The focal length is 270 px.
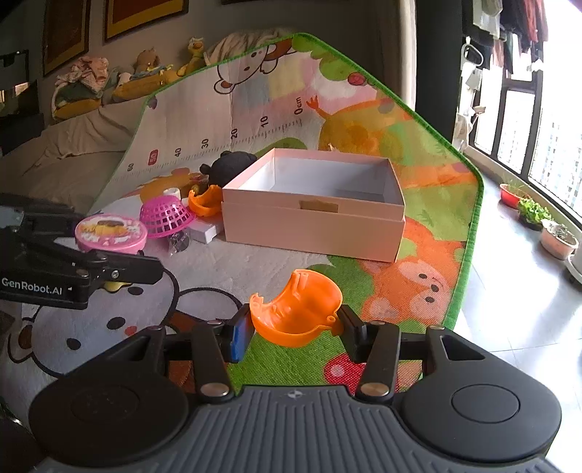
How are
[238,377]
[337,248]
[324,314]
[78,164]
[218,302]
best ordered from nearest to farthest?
[324,314] < [238,377] < [218,302] < [337,248] < [78,164]

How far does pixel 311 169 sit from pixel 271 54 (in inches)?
17.36

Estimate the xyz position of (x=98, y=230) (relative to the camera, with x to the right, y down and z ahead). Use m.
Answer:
(-0.134, -0.011, 0.149)

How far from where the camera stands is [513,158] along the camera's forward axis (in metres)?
2.129

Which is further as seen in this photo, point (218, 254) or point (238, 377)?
point (218, 254)

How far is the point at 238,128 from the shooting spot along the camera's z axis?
0.677 meters

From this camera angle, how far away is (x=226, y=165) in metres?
0.395

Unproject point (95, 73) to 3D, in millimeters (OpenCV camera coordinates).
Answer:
(-1200, -1041, 1036)

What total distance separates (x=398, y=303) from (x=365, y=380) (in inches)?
7.55

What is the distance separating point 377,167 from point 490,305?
977mm

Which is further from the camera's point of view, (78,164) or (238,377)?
(78,164)

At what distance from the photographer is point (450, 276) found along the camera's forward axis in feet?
0.865

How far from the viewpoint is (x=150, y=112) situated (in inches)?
29.71

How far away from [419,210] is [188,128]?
0.686 m

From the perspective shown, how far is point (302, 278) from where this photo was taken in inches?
6.06

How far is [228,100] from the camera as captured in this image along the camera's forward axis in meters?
0.677

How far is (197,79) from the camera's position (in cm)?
68.6
